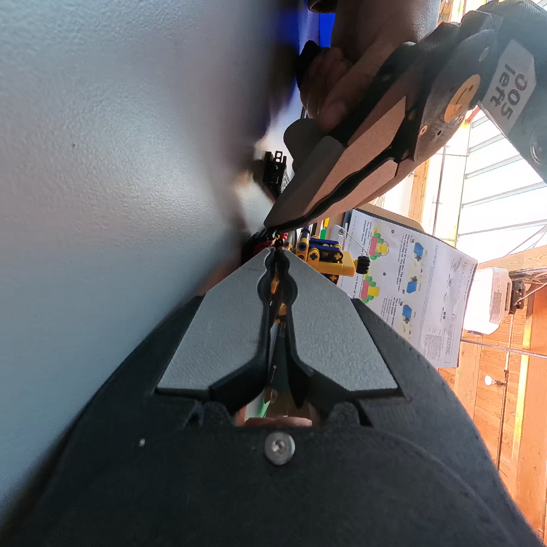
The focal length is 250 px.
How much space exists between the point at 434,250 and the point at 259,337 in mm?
587

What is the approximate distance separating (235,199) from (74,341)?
0.096 meters

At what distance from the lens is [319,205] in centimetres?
16.6

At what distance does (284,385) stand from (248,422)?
0.868ft

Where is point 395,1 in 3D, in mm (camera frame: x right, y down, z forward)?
(75, -166, 153)

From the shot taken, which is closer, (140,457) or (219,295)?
(140,457)

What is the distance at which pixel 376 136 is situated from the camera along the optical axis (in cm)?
14.3

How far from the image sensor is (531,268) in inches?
101.33

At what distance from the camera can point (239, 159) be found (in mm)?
126

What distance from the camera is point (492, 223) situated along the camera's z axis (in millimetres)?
4738

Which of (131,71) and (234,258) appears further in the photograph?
(234,258)

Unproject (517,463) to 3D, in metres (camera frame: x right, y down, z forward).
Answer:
(2.615, 2.030, 2.642)

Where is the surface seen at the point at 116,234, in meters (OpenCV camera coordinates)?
(-0.038, -0.009, 0.062)

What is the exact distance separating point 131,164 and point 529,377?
4023 mm

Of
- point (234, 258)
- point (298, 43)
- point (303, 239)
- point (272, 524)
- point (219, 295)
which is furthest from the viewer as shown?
point (298, 43)

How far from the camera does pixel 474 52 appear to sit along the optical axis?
13.1 centimetres

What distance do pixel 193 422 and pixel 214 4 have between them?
0.408 feet

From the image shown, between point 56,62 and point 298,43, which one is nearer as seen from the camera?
point 56,62

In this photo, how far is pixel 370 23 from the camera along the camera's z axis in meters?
0.160

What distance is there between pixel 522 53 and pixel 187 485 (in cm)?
22.6

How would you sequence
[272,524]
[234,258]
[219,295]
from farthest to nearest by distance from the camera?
1. [234,258]
2. [219,295]
3. [272,524]

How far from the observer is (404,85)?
0.413ft

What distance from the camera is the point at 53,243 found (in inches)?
1.89
